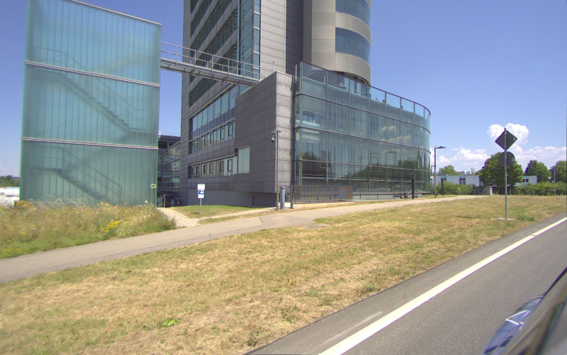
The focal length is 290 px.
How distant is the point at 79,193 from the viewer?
47.8ft

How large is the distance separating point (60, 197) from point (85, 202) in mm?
1018

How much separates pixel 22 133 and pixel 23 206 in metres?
3.25

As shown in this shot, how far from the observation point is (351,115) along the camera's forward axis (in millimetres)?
22661

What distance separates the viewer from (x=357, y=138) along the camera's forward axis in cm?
2389

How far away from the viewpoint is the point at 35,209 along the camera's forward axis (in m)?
13.2

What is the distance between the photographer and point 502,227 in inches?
342

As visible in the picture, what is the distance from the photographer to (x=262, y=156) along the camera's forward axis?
20746 millimetres

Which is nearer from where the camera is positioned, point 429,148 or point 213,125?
point 429,148

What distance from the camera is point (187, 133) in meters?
44.6

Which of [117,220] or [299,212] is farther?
[299,212]

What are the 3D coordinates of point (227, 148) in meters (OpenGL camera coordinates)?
(-5.35, 2.52, -29.95)

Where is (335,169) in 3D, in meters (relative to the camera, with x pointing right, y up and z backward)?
(4.54, 0.36, -23.86)

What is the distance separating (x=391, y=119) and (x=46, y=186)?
83.0 ft

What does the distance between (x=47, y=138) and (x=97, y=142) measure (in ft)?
6.78

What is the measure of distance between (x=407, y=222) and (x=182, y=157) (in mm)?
41784

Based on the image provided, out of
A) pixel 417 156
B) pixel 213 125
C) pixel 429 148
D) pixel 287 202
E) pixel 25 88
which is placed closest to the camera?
pixel 25 88

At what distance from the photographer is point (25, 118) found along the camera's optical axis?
13537 millimetres

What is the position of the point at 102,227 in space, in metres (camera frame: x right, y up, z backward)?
(-6.59, -1.92, -10.92)

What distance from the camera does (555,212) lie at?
1260 centimetres

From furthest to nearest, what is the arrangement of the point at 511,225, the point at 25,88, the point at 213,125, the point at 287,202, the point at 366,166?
1. the point at 213,125
2. the point at 366,166
3. the point at 287,202
4. the point at 25,88
5. the point at 511,225

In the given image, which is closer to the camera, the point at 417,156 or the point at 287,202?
the point at 287,202

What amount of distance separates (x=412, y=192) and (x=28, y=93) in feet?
99.3
